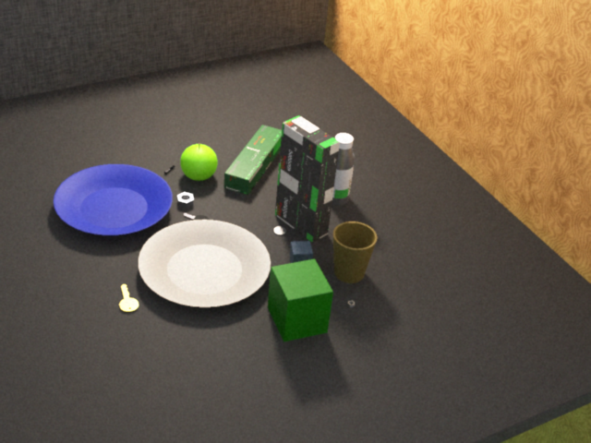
From the camera's viewpoint, the farther of the bottle seen at [343, 170] and the box seen at [299, 300] is the bottle.
The image puts the block seen at [300, 251] at a depth of 1.5 m.
From where the picture was taken, the cup seen at [349, 257] is about 1.4 m away.
